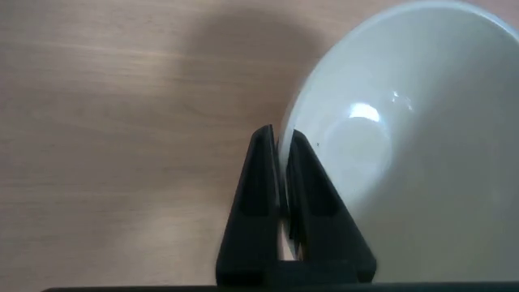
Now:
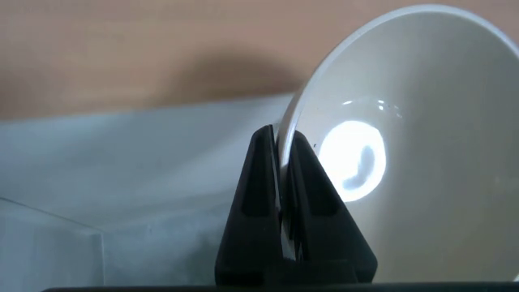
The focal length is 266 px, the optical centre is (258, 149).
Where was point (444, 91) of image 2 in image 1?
out of view
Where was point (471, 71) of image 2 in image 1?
out of view
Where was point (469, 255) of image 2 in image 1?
out of view
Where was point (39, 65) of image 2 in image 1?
out of view
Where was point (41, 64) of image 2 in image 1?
out of view
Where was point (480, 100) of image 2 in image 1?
out of view
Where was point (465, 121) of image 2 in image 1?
out of view
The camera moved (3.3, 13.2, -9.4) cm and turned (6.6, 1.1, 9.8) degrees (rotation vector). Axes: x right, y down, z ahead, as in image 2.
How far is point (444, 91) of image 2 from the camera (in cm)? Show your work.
Same point in image 1: out of view, so can't triangulate
Estimated depth: about 15.2 cm
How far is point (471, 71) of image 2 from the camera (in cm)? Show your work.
Same point in image 1: out of view, so can't triangulate
Estimated depth: about 13.9 cm
